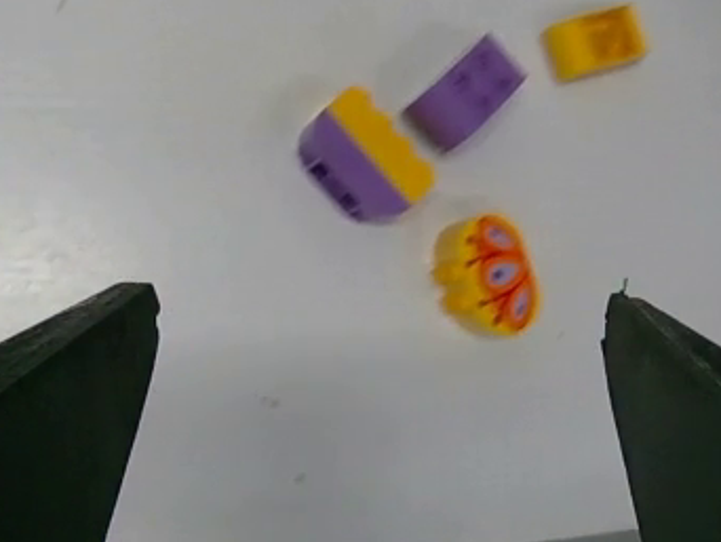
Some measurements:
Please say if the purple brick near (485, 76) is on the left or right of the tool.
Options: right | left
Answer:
right
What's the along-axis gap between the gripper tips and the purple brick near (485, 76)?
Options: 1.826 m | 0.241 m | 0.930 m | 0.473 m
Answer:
0.241 m
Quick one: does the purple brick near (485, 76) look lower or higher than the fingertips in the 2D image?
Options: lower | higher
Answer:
higher
